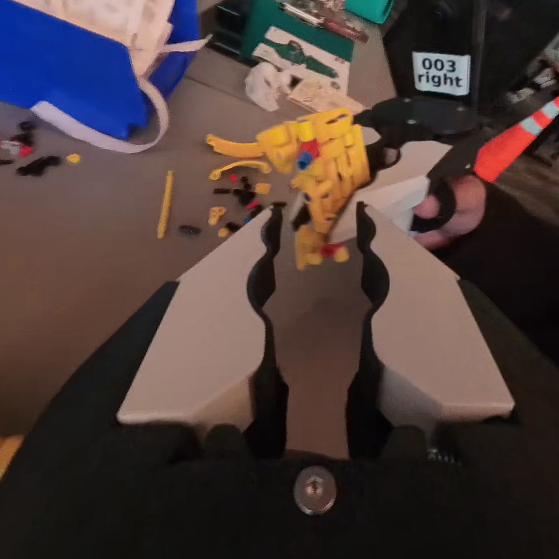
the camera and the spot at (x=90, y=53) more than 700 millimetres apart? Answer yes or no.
no
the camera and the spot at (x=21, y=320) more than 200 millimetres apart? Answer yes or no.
yes
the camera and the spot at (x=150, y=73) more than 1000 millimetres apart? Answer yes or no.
no
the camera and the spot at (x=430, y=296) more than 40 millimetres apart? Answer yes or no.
yes
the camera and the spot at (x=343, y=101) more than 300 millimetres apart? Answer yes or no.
yes
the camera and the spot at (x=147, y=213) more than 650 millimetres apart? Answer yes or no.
no
